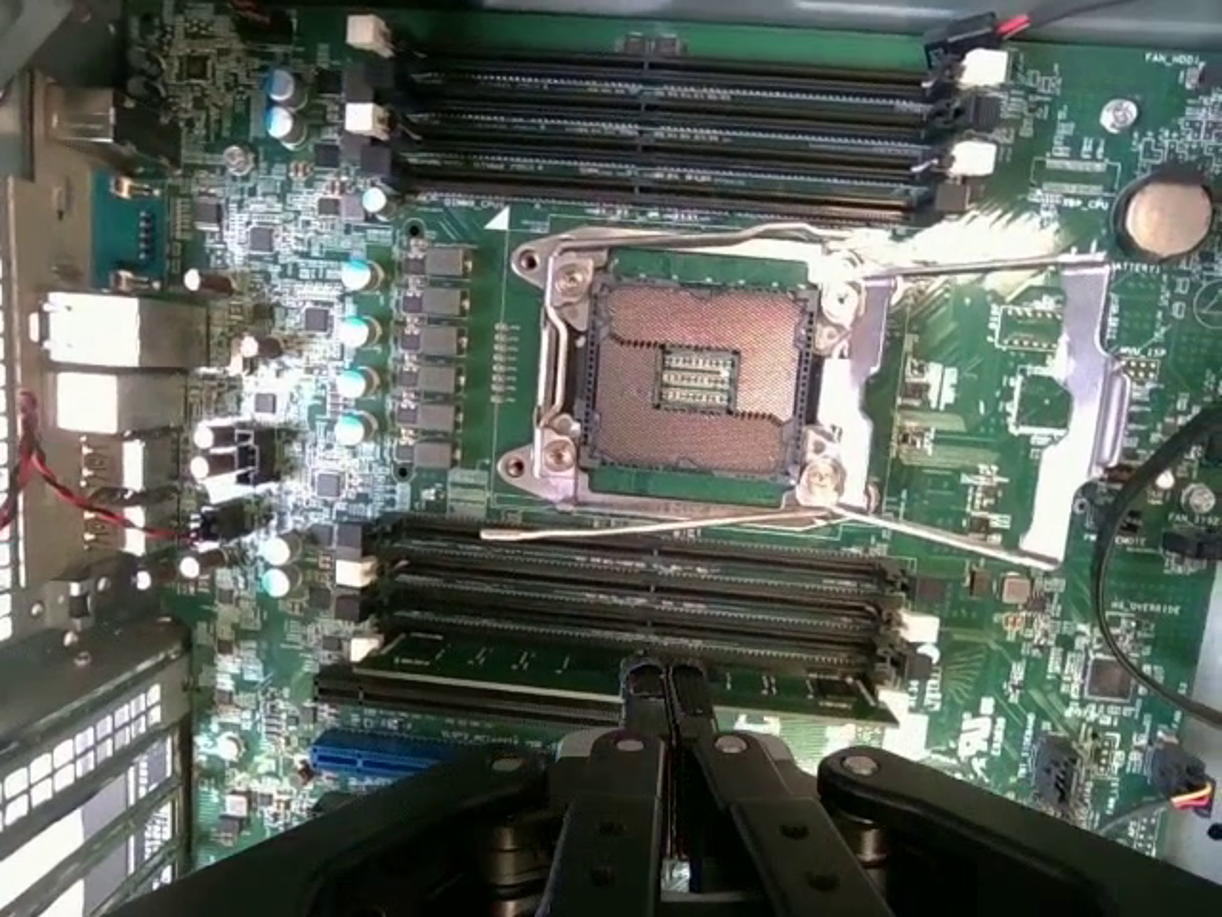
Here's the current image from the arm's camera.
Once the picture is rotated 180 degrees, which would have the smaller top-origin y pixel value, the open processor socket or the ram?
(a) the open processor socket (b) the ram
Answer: b
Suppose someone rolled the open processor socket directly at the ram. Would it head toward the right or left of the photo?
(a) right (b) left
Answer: b
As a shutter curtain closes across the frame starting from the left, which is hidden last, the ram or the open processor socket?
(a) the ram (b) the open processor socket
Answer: b
